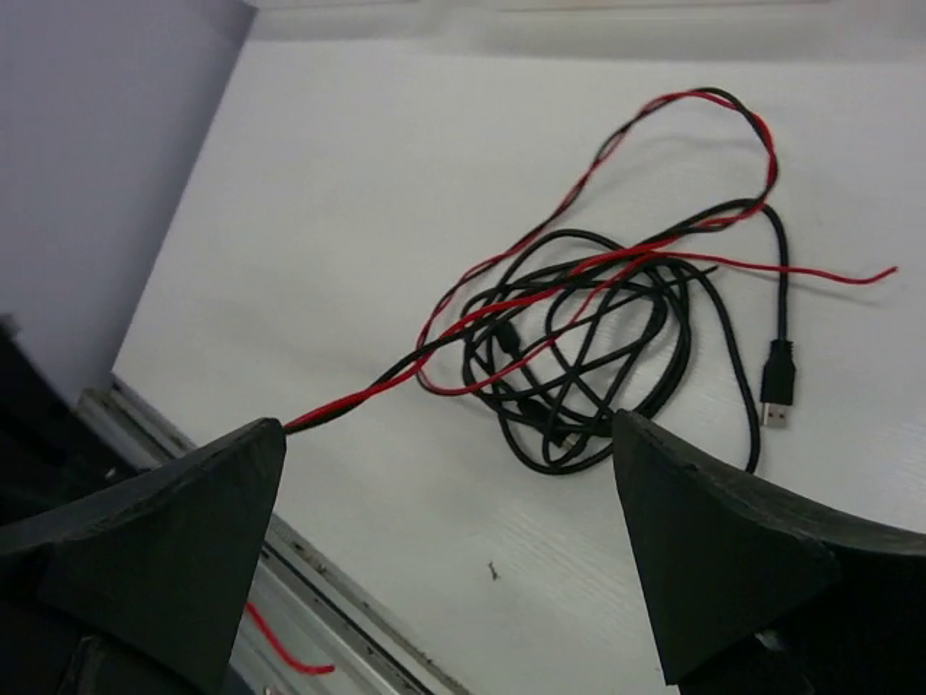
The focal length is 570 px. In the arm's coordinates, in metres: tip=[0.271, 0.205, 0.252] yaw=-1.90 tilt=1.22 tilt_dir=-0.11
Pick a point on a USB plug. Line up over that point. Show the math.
USB plug: pixel (779, 372)
Going straight down, the gripper lands at: (662, 473)
Offset right in the image: about 0.069 m
Offset up in the image: about 0.049 m
Image right, in the arm's axes = (cos(yaw), sin(yaw)) = (cos(-1.90), sin(-1.90)) = (-0.323, -0.946)
Image up, in the arm's axes = (-sin(yaw), cos(yaw)) = (0.946, -0.323)
Move = offset right * image right + offset up * image up = 0.069 * (-0.323, -0.946) + 0.049 * (0.946, -0.323) = (0.024, -0.081) m
Target = tip + move = (0.271, 0.205) + (0.024, -0.081) = (0.295, 0.124) m
Length of the move = sqrt(0.024^2 + (-0.081)^2) = 0.084 m
Lined up before moving (within 0.02 m)? 0.084 >= 0.02, so no
